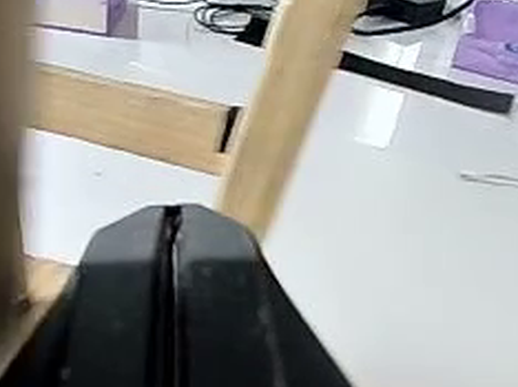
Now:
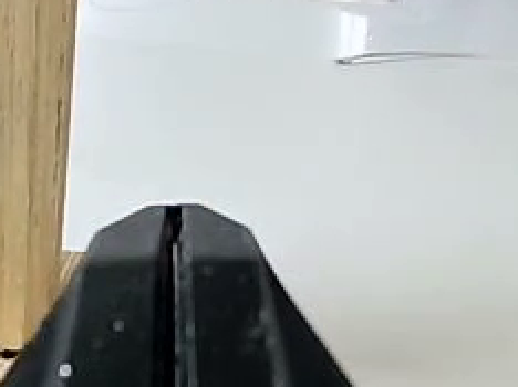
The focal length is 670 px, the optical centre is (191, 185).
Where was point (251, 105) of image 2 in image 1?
[377, 205]
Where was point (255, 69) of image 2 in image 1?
[377, 165]
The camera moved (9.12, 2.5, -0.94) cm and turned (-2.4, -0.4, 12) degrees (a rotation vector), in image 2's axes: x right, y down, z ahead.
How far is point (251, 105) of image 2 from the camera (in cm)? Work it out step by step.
In image 1: (377, 205)
Lens distortion: small
Without the rotation = (377, 205) rotated by (2.4, 0.4, -12) degrees = (379, 137)
Disparity in x = 379 - 251 = 128 px
Pixels from centre = 379 - 191 = 188 px
Depth = (focal length * move right - pixels from centre * move ahead) / disparity = (670 * 9.12 - 188 * (-0.94)) / 128 = (6110.4 - (-176.72)) / 128 = 6287.12 / 128 = 49.1 cm
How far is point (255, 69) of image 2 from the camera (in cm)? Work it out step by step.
In image 1: (377, 165)
Lens distortion: small
Without the rotation = (377, 165) rotated by (2.4, 0.4, -12) degrees = (371, 98)
Disparity in x = 371 - 255 = 116 px
Pixels from centre = 371 - 191 = 180 px
Depth = (focal length * move right - pixels from centre * move ahead) / disparity = (670 * 9.12 - 180 * (-0.94)) / 116 = (6110.4 - (-169.2)) / 116 = 6279.6 / 116 = 54.1 cm
